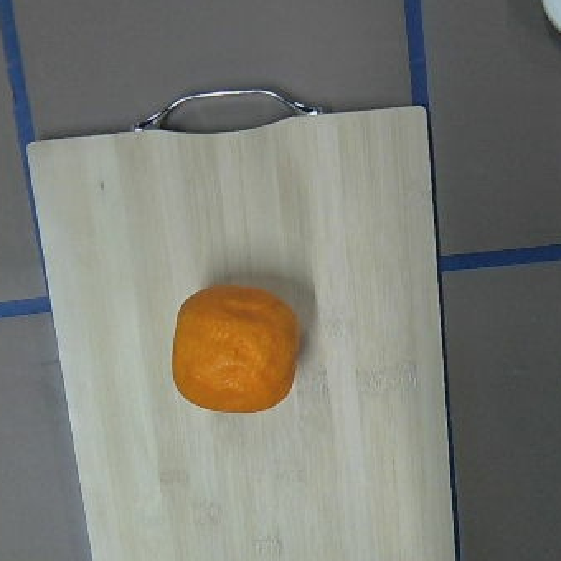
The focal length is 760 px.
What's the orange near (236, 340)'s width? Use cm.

Just about 6.9 centimeters.

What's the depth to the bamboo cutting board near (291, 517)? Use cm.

Roughly 49.9 centimeters.

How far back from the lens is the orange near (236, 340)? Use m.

Estimated at 0.416 meters.

